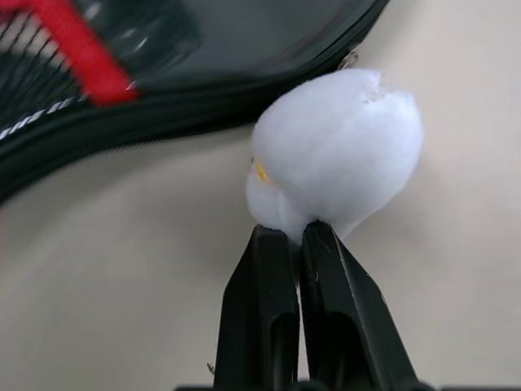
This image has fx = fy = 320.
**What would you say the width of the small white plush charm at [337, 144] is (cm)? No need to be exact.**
5 centimetres

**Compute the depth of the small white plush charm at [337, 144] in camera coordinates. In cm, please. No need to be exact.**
7 centimetres

